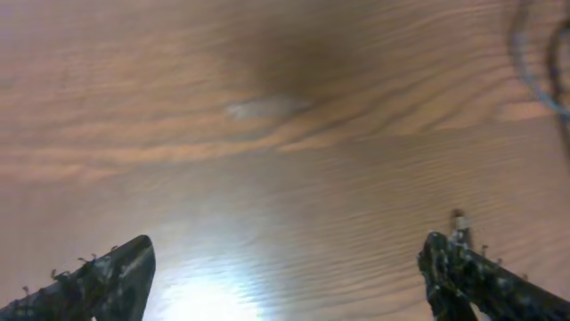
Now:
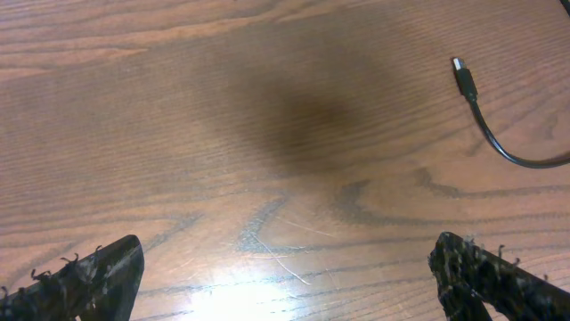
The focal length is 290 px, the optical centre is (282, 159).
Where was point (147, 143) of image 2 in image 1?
hidden
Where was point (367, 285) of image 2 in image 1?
out of view
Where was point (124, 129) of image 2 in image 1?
hidden
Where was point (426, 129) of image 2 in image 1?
[418, 286]
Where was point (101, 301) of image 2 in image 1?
on the gripper
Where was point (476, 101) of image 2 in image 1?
hidden
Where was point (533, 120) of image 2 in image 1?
hidden
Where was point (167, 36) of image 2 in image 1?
[153, 156]
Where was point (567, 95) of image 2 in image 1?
[556, 260]
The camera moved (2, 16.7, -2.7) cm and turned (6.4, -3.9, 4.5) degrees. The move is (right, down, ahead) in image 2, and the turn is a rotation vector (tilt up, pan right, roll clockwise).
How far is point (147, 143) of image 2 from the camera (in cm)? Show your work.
Same point in image 1: hidden, so can't triangulate
Depth by eye: about 28.3 cm
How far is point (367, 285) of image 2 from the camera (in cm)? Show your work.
Same point in image 1: out of view, so can't triangulate
Depth by eye: about 25.2 cm
